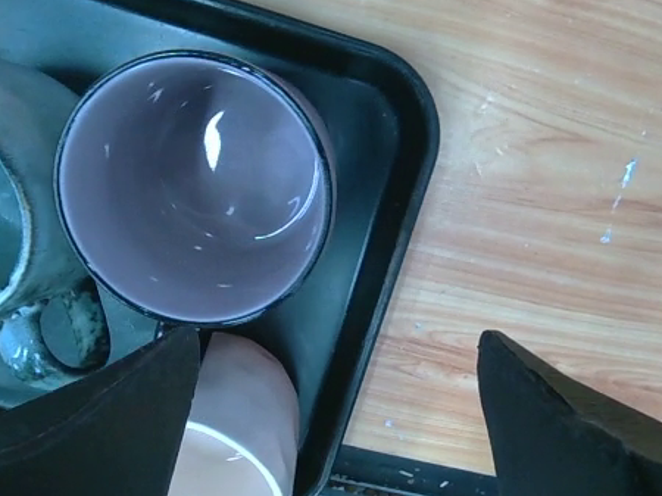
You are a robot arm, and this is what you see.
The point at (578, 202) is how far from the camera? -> 267 mm
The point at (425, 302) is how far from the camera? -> 284 mm
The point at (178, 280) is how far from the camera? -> 211 mm
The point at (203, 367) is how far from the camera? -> 237 mm
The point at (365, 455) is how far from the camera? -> 325 mm
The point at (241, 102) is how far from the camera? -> 258 mm
